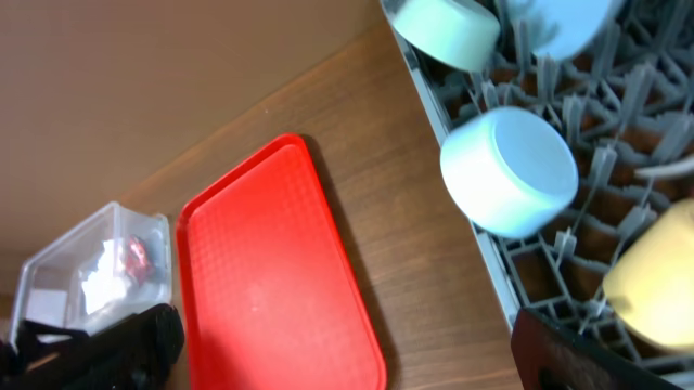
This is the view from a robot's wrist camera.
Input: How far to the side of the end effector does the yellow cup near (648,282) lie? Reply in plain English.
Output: Just about 21 cm to the right.
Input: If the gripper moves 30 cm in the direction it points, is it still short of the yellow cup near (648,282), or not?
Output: no
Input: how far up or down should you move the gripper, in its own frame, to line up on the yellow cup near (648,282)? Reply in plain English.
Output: Shift 8 cm down.
